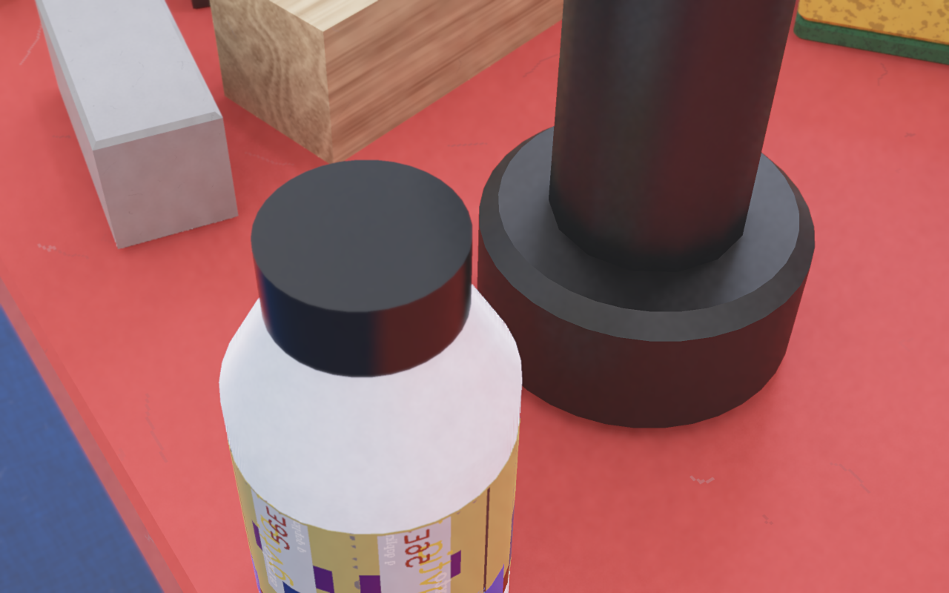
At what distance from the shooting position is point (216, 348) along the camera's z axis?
285 mm

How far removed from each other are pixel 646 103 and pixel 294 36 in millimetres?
114

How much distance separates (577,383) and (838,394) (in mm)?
61

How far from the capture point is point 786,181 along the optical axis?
274mm

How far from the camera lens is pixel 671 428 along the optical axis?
0.272 metres

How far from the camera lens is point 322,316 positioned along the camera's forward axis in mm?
165

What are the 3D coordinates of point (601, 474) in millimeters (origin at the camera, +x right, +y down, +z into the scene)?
(26, 36, 263)

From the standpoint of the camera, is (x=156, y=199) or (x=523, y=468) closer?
(x=523, y=468)

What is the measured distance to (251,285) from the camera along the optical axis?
29.9cm

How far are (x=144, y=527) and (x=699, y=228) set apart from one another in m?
0.124

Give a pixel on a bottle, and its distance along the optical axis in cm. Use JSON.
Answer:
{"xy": [372, 392], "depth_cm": 17.4}

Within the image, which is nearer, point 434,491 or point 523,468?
point 434,491

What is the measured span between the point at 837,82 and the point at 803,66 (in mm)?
11

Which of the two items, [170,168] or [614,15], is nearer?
[614,15]

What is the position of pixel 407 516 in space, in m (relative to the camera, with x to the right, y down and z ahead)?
(-0.010, 0.032, 0.184)

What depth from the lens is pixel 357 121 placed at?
0.326 m

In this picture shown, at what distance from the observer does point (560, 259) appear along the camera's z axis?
0.841 feet

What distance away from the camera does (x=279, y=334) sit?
6.85 inches
